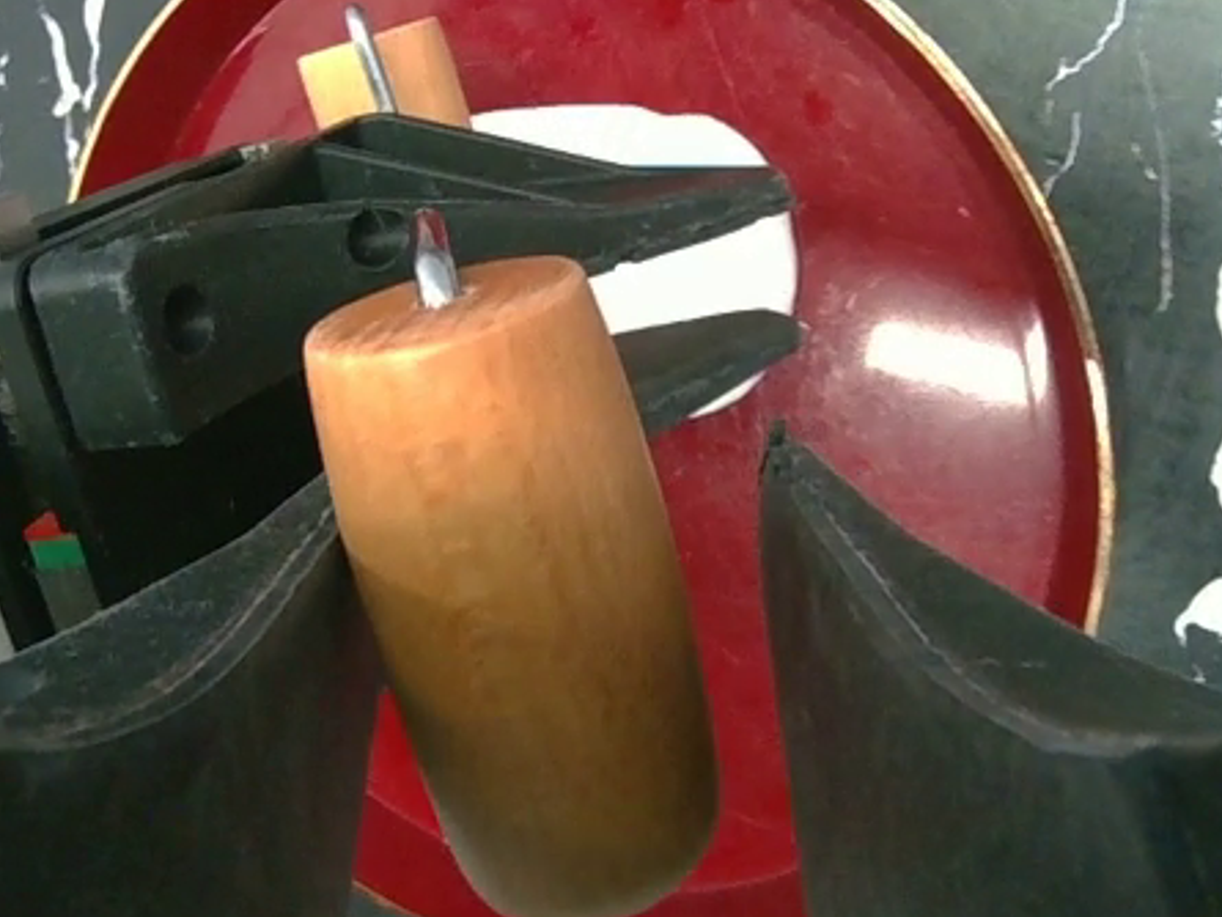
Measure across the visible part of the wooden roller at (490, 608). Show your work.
Actual size: about 2.9 cm
Opposite edges: (380, 640), (676, 556)
Size in pixels = sqrt((676 - 380)^2 + (640 - 556)^2) = 308 px
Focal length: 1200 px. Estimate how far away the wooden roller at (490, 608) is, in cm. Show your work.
Distance from the camera = focal length * actual size / size in pixels = 1200 * 2.9 / 308 = 11.3 cm
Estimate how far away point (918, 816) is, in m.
0.076
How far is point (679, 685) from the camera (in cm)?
11.8
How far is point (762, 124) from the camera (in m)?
0.291
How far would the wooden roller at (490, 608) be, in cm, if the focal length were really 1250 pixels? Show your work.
Distance from the camera = focal length * actual size / size in pixels = 1250 * 2.9 / 308 = 11.8 cm
